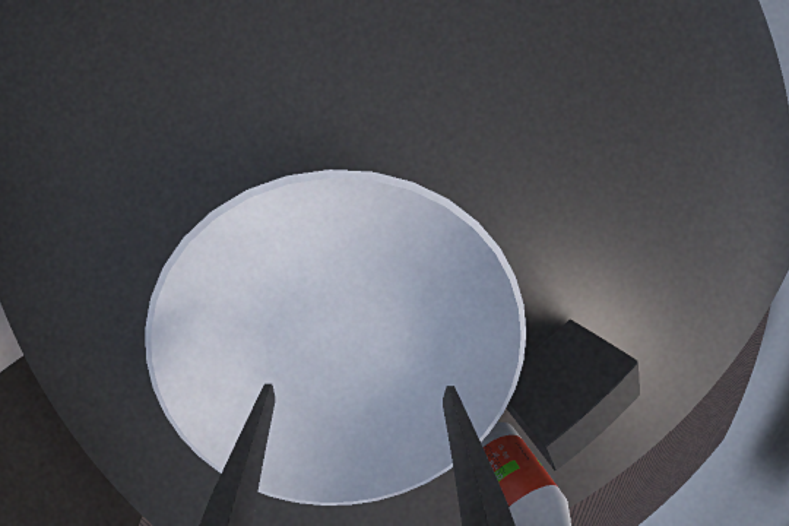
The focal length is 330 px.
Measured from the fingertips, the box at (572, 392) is 0.119 m away.
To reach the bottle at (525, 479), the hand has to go right.
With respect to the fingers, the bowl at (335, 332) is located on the left.
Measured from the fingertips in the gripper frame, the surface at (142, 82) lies 0.114 m to the left, 0.126 m up and 0.072 m forward.
